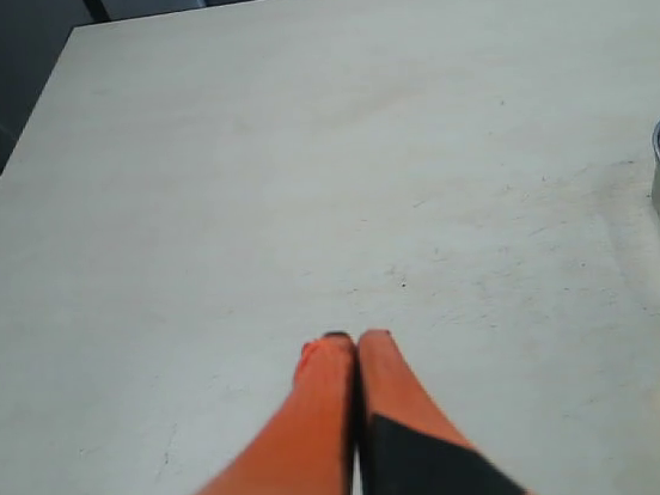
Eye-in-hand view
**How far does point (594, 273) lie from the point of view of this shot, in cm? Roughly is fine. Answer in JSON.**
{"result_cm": 42}

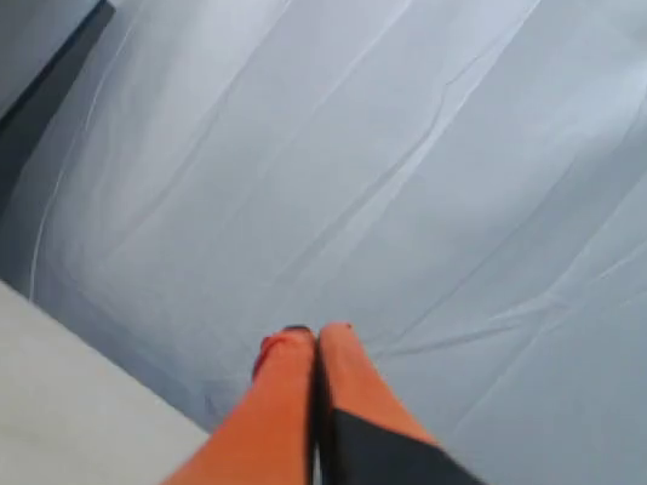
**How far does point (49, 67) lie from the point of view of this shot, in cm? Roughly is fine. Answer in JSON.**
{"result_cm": 99}

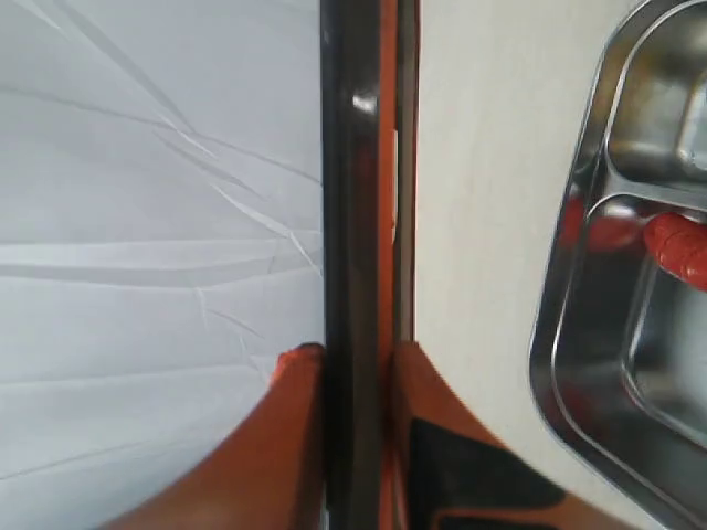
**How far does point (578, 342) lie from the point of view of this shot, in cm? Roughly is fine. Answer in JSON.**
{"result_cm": 30}

